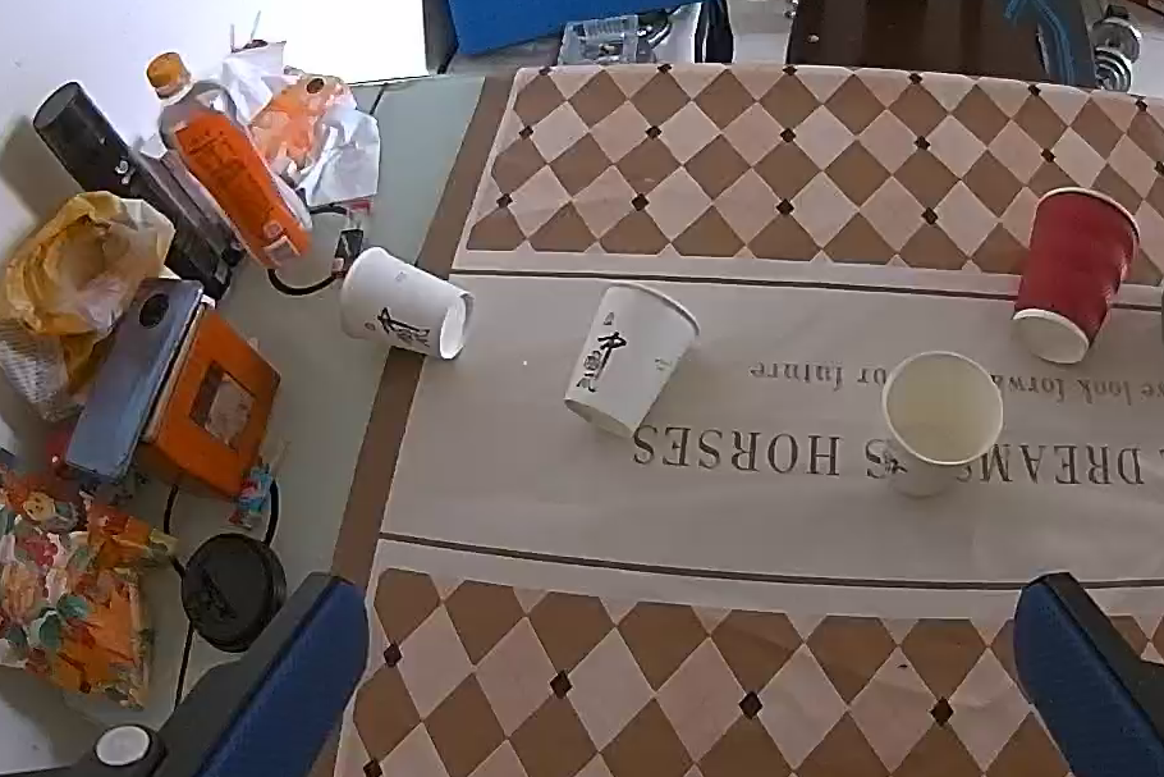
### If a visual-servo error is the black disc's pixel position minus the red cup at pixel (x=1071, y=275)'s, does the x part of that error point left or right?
left

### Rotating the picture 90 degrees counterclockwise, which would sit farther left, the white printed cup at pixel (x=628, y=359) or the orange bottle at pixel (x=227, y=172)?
the orange bottle

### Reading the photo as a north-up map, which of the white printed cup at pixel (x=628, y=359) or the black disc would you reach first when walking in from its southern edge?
the black disc

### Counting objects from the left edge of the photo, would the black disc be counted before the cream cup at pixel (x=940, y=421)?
yes

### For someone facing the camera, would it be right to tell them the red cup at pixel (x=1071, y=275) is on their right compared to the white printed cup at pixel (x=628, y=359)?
no

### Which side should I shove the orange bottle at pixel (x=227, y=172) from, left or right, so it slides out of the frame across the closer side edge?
right

